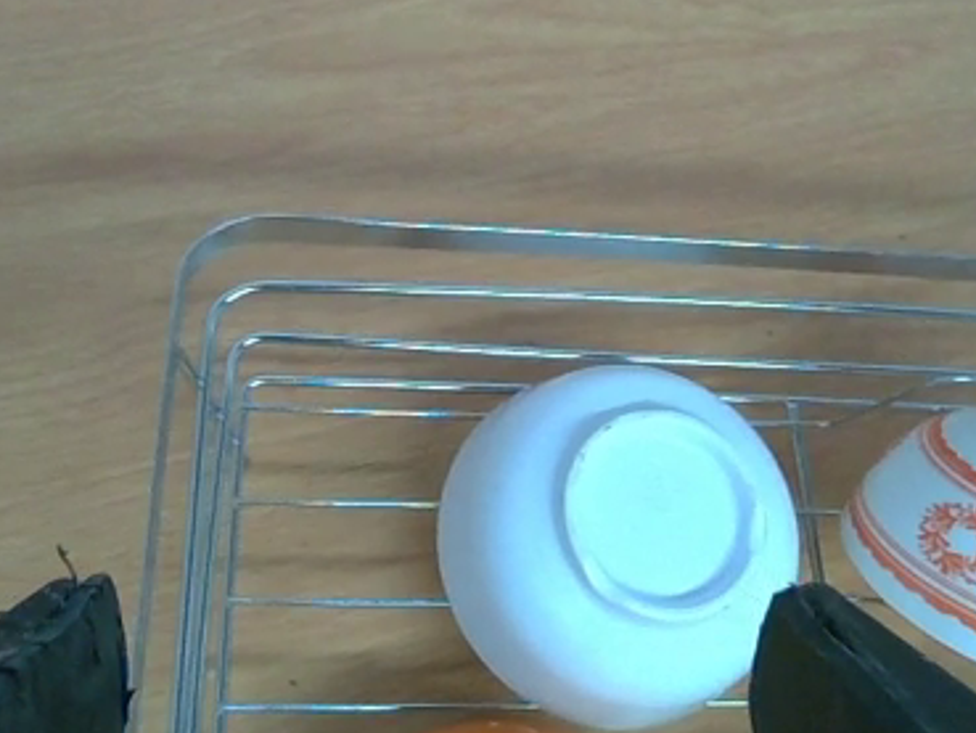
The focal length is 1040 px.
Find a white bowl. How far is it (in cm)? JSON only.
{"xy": [617, 525], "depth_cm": 28.4}
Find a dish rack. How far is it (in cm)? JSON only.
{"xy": [342, 347], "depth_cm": 37.8}
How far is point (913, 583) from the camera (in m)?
0.289
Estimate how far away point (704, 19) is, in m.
0.476
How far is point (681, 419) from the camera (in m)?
0.298
